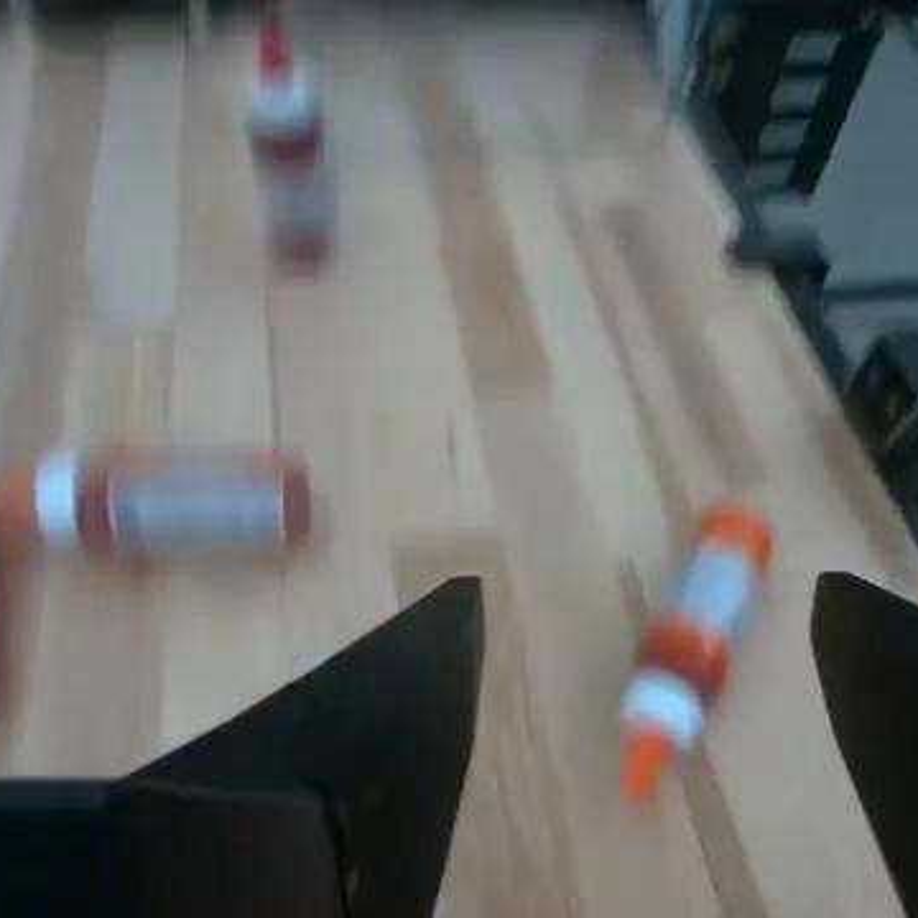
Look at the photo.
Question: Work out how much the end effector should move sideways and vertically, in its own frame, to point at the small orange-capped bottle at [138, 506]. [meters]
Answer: left: 0.178 meters / down: 0.064 meters

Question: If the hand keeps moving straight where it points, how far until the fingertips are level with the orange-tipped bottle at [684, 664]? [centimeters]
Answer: 15.9 centimeters

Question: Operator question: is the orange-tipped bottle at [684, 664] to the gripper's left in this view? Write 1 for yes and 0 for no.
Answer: 0

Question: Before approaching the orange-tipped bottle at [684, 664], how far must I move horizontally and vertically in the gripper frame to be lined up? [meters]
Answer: right: 0.025 meters / down: 0.112 meters

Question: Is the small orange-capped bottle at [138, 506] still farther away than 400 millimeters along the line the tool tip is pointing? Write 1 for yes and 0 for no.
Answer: 0

